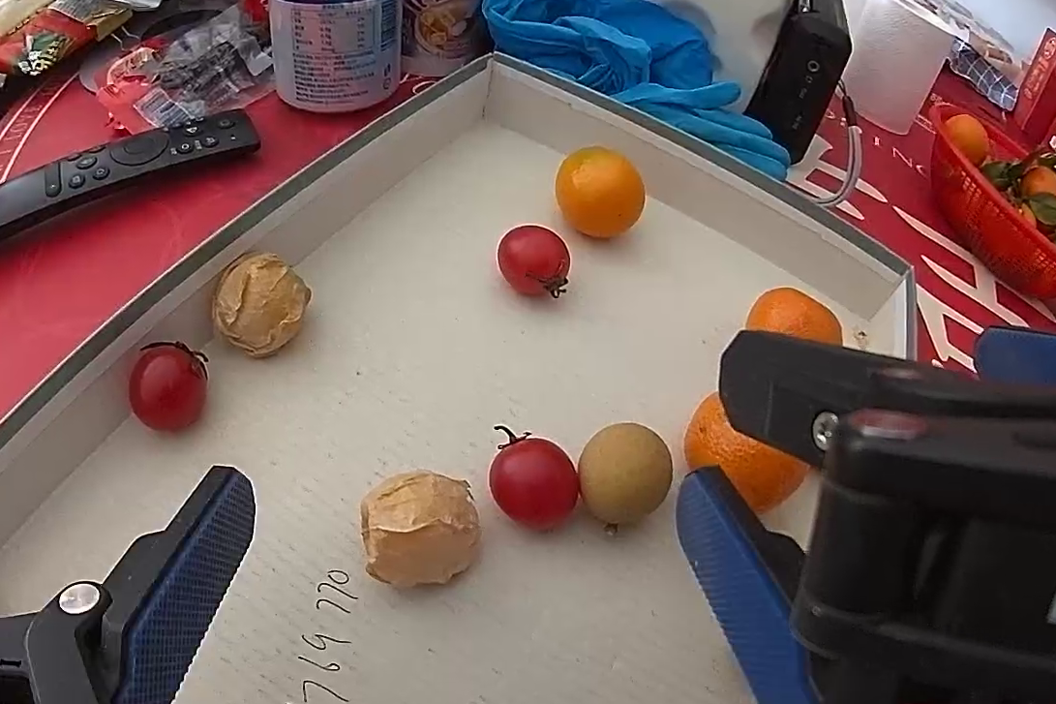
Width of the tomato greater than 46 millimeters? Reply YES or NO. -> NO
Of the two, the tray and the orange, which one is farther back? -> The tray
Report the point-to-point distance between the tomato at (532,482) and the tray at (208,293). A rough figure will do. -> 109 millimeters
How far is the husked berry from where the picture was taken? A rough figure will do. -> 126 millimeters
